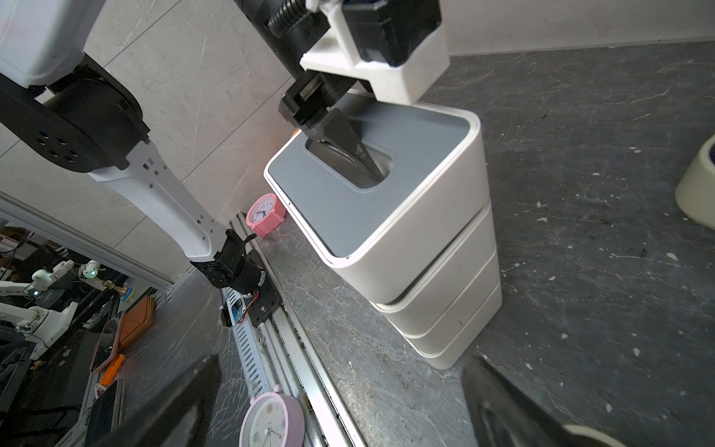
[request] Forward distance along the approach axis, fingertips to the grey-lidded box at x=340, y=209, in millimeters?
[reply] About 98 mm.
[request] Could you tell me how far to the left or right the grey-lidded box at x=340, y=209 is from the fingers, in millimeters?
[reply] 5 mm to the left.
